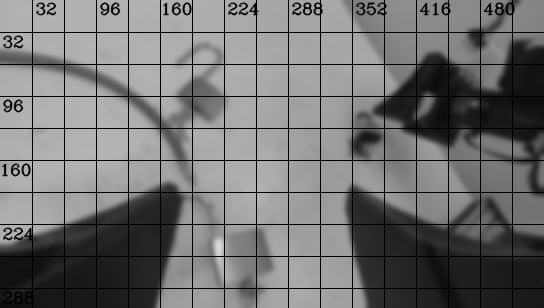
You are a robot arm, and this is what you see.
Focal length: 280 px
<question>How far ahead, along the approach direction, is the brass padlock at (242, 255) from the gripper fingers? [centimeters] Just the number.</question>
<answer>3.0</answer>
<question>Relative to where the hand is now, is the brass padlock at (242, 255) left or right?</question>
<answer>left</answer>
